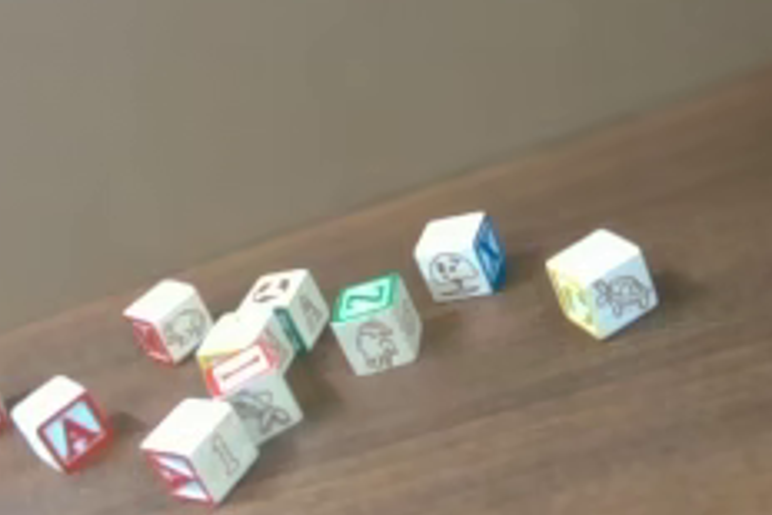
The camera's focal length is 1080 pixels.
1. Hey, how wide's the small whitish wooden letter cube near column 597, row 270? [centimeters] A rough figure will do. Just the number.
4
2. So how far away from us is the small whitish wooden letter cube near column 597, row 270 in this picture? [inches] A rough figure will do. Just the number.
18
